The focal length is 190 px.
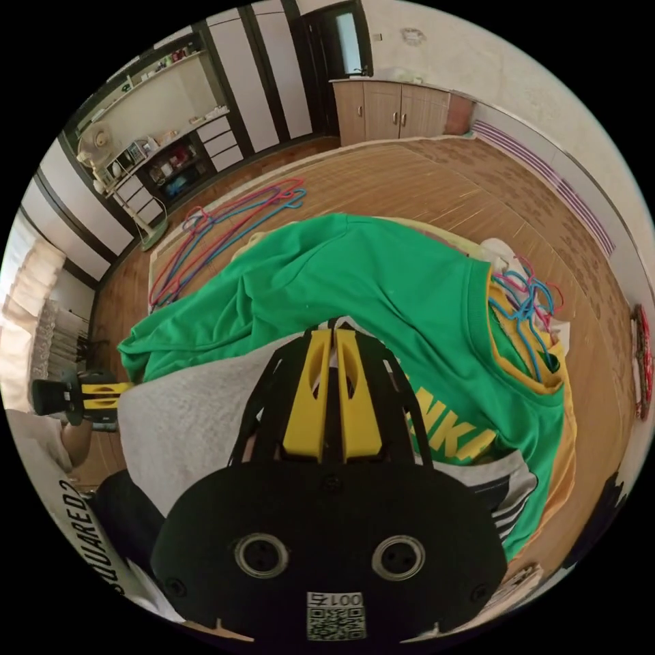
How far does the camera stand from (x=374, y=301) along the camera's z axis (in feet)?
0.660

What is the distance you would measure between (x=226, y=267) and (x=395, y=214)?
0.348 meters

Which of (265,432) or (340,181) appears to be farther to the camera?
(340,181)

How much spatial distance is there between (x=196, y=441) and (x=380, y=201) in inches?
20.73

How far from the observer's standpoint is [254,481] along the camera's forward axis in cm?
4.3

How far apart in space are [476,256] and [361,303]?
0.741ft

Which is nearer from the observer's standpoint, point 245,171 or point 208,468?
point 208,468

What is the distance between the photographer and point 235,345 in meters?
0.206

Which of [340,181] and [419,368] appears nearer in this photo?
[419,368]

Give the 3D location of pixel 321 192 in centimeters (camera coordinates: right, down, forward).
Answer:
(-2.0, -34.4, 39.4)

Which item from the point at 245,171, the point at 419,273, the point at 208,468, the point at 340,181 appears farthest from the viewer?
the point at 245,171

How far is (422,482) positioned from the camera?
4.2 cm

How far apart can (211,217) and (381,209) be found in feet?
1.457

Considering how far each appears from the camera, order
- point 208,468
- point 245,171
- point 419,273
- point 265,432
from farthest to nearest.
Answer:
point 245,171, point 419,273, point 208,468, point 265,432

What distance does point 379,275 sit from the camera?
0.678 feet

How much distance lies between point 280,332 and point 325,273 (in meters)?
0.084

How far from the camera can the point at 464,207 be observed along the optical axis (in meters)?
0.352

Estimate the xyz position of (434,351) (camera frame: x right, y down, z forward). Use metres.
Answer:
(0.109, 0.018, 0.180)

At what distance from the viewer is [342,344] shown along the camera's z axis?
10.4 cm

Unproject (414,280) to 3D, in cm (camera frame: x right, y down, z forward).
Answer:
(9.7, -6.1, 20.2)

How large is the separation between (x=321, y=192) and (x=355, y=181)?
10.3 centimetres

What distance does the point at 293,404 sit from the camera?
7.2 cm

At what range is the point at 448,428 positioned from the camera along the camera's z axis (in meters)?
0.171
